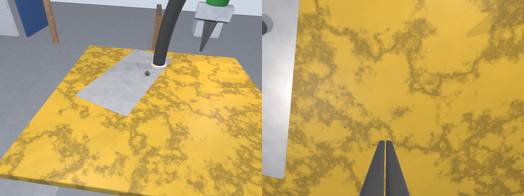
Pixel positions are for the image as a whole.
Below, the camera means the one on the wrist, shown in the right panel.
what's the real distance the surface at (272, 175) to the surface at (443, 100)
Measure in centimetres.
42.2cm.
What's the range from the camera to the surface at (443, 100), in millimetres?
333mm.
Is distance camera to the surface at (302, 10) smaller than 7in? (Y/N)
N.
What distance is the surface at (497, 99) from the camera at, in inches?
13.1in.
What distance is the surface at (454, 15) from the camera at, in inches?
11.3in.
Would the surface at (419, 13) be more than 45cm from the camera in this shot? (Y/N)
N.
